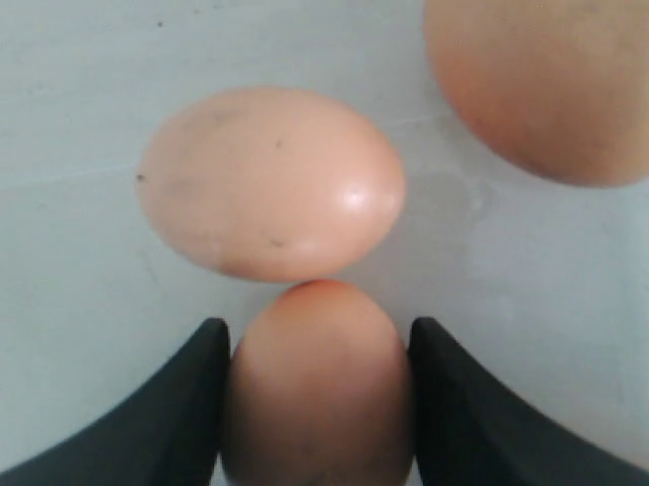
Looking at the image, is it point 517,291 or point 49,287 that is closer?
point 517,291

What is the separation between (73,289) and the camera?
5.82 inches

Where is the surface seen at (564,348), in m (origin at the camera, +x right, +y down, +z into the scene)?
(0.057, 0.030, 0.119)

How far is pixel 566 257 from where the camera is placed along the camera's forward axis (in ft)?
0.389

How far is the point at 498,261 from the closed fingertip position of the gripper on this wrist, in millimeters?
48

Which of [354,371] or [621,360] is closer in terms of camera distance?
[354,371]

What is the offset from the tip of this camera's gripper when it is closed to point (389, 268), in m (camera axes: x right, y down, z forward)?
(0.018, -0.020, 0.008)

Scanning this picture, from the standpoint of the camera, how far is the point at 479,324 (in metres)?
0.123

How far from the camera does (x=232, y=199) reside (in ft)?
0.300

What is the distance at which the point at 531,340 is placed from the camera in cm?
12.1

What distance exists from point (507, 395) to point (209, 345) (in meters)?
0.057

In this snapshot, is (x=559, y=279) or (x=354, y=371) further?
(x=559, y=279)

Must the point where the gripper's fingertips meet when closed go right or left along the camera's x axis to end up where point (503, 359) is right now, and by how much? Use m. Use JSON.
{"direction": "right", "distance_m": 0.044}

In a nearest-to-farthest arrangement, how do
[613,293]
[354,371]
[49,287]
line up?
[354,371] → [613,293] → [49,287]

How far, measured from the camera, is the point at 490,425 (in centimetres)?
7.3

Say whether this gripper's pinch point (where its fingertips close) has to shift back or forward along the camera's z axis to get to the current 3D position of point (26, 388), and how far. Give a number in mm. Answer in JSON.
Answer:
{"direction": "forward", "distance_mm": 33}

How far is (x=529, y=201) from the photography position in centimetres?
12.0

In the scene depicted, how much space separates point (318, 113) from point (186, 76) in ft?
0.188

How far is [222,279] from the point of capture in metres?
0.139

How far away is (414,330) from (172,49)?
9.8 cm

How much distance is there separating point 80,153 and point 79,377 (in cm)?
6.6

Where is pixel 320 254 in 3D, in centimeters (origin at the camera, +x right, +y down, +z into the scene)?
(0.0, 0.7, 9.6)

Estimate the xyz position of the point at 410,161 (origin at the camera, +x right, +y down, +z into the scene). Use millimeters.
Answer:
(22, -15, 126)

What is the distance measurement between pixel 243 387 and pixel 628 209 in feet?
0.309

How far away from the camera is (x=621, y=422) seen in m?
0.117

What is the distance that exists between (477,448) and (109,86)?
0.130 metres

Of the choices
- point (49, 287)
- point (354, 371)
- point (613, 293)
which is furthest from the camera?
point (49, 287)
